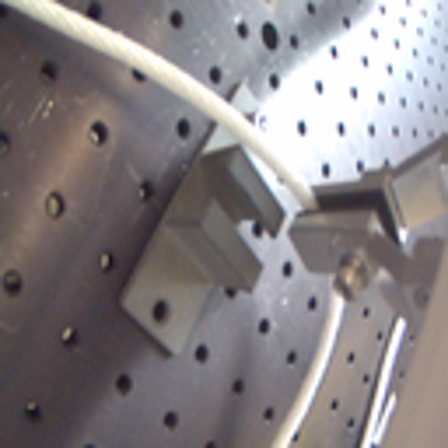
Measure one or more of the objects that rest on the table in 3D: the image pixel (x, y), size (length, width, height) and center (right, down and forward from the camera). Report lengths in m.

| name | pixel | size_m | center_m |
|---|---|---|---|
| gray metal bracket | [197, 246] | [0.066, 0.029, 0.028] | [-0.005, 0.004, 0.134] |

